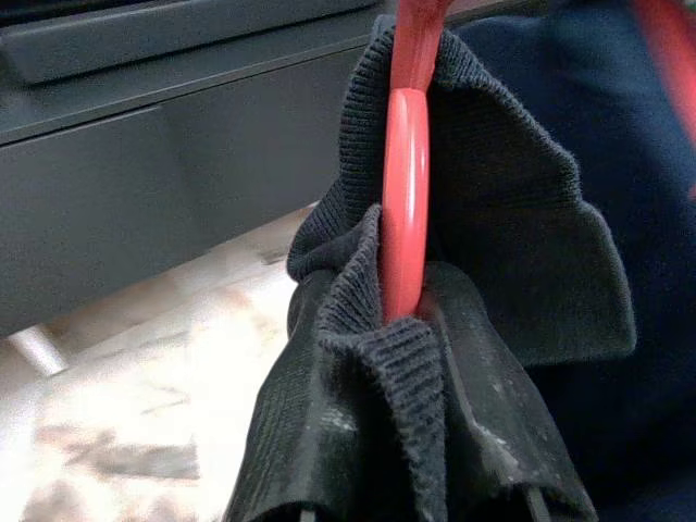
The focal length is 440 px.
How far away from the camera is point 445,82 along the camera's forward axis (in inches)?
2.97

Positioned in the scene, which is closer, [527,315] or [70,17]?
[527,315]

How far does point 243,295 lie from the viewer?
1.080 metres

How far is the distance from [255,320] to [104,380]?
33.1 centimetres

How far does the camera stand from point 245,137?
0.818 meters

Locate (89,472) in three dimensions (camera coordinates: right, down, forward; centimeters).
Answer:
(-47.1, 37.7, 78.4)

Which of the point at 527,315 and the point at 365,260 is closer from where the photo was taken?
the point at 365,260

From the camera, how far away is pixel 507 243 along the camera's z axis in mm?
98

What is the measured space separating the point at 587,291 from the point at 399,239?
0.051 metres

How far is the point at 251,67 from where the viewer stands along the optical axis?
75.5 cm

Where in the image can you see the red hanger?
[408,196]

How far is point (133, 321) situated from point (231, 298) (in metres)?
0.229

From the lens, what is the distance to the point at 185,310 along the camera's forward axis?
1.050m

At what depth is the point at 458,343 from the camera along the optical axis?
0.205ft

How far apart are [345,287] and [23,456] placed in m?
1.025

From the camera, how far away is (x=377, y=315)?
0.069 m

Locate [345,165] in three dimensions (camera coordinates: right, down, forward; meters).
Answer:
(-0.001, -0.019, 0.087)

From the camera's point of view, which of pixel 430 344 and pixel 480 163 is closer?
pixel 430 344
